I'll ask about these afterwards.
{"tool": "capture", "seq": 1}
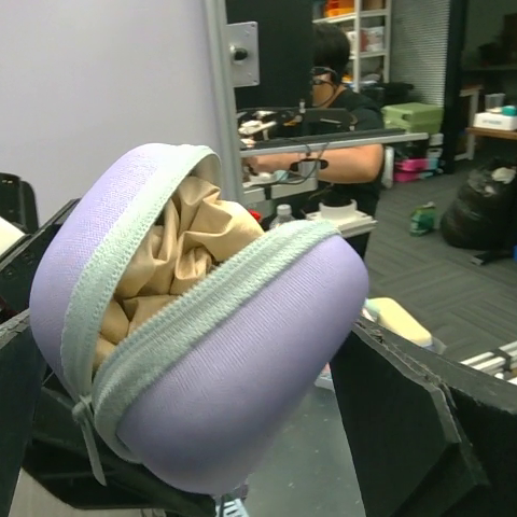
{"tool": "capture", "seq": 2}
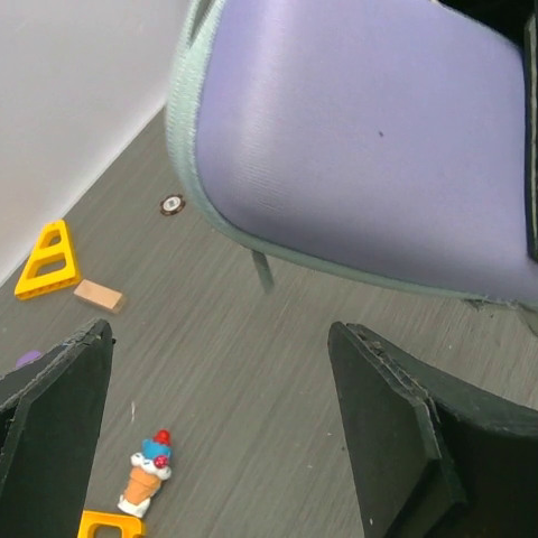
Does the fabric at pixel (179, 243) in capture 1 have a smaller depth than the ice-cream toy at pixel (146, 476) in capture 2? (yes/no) Yes.
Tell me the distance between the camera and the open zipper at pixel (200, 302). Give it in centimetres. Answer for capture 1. 9.1
